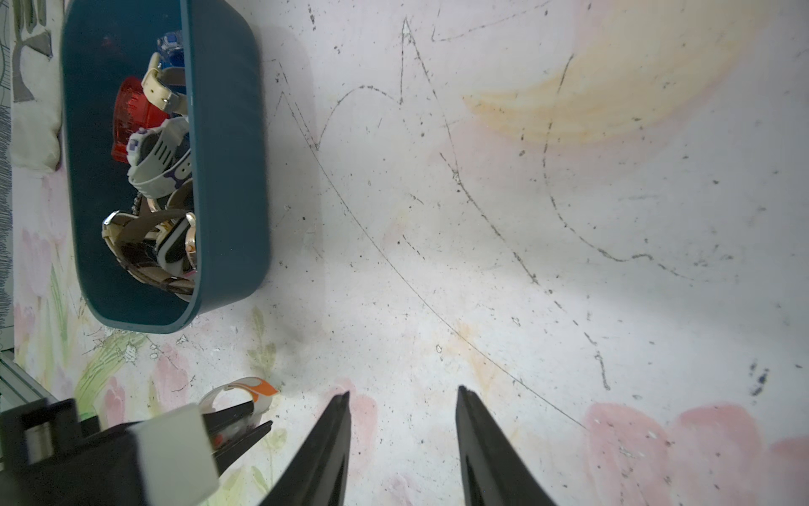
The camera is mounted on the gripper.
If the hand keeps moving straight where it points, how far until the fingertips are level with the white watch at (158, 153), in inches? 6.1 in
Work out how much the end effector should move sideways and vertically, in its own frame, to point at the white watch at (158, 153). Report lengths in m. left by 0.182 m, up by 0.052 m
